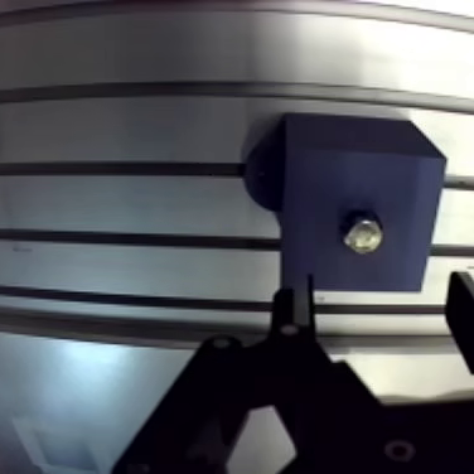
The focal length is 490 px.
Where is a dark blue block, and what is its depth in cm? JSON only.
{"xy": [363, 163], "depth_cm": 21.4}
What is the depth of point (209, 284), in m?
0.326
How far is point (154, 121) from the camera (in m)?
0.270
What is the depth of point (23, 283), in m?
0.322
